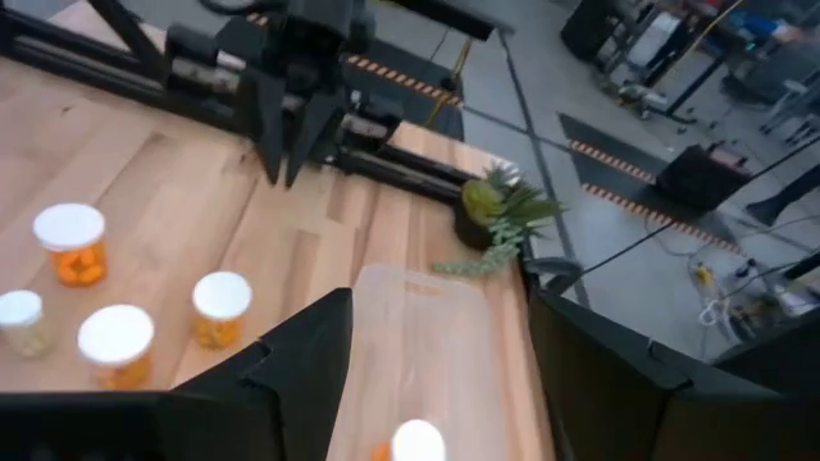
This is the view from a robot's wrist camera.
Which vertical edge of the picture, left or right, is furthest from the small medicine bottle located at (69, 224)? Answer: right
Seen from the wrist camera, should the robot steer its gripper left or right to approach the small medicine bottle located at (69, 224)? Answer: left
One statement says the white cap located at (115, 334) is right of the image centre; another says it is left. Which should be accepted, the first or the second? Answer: the second
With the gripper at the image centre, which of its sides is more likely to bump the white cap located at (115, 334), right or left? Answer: left
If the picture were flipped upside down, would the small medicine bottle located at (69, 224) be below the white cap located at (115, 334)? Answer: yes
